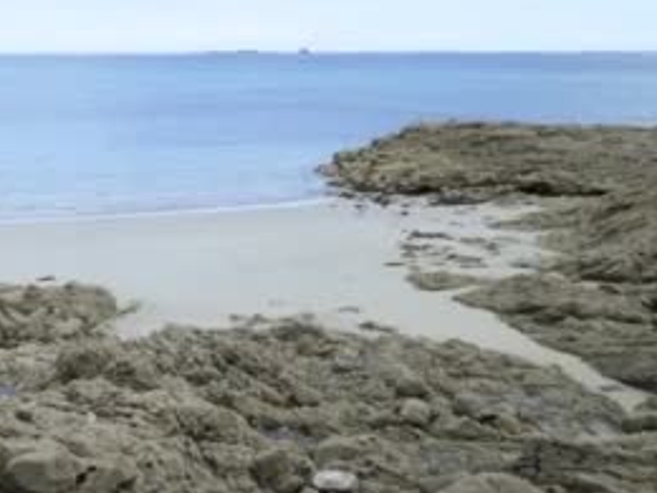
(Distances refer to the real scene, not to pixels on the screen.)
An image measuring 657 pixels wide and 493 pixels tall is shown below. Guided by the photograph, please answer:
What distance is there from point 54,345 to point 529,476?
13.5ft

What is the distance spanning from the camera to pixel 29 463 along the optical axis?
4.68 metres

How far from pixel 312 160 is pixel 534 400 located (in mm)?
22682

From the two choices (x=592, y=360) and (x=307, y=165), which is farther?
(x=307, y=165)

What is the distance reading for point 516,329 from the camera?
903 centimetres

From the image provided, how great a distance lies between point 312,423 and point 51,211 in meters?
14.0

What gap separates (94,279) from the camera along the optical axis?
10.9 metres

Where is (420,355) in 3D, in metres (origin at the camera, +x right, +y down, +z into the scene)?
(0.71, 0.86, 7.77)

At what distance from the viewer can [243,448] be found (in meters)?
5.56

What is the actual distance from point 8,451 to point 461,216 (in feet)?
40.1

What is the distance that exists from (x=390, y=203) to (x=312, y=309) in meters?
9.14

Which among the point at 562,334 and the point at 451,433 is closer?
the point at 451,433

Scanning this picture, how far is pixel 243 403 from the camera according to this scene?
6.38m

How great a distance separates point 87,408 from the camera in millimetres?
6019

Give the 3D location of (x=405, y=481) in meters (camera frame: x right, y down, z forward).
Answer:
(0.40, 1.29, 5.38)

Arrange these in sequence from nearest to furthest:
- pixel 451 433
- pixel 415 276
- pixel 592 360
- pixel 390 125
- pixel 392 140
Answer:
pixel 451 433 < pixel 592 360 < pixel 415 276 < pixel 392 140 < pixel 390 125

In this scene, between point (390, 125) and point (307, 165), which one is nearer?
point (307, 165)

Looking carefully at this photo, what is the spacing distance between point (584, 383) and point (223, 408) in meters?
2.95

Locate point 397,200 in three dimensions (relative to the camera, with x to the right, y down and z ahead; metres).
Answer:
(1.30, -0.89, 18.79)

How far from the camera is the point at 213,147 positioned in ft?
109

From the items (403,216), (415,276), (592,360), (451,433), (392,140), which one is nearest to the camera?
(451,433)

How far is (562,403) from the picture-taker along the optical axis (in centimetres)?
695

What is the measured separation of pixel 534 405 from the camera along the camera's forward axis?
689 centimetres
